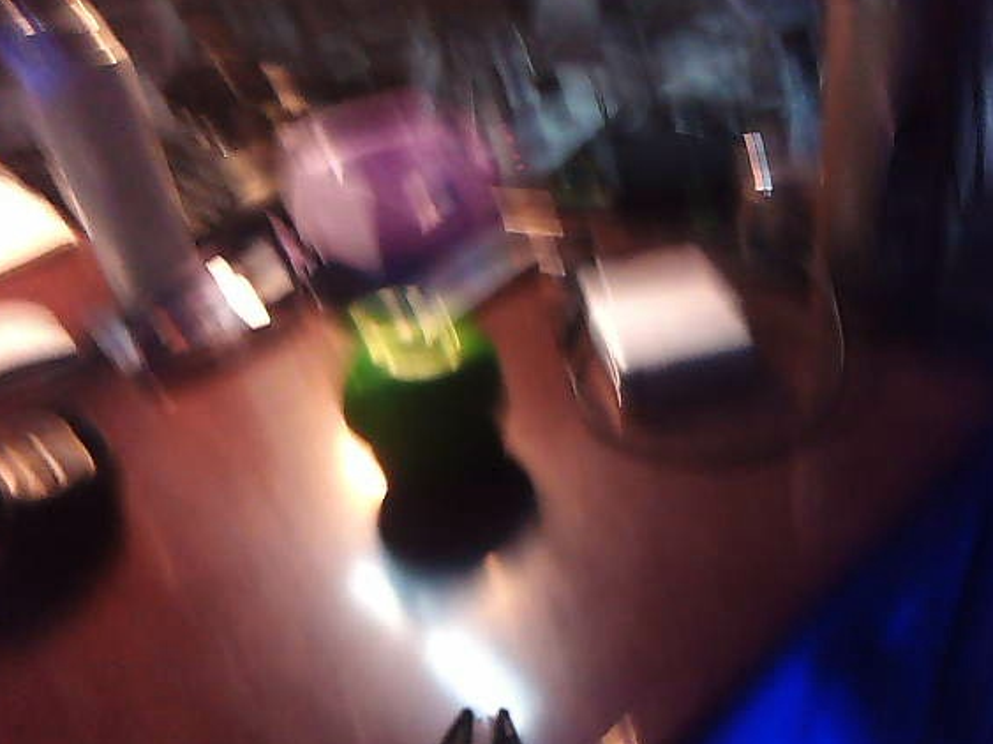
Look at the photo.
Would pushing the apple located at (427, 404) away from the cap located at (44, 478) send it rightward in this image? -> yes
To put a marker next to the apple located at (427, 404) on the side farthest from the cap located at (44, 478), should it go on the right or left of the apple located at (427, 404) in the photo? -> right
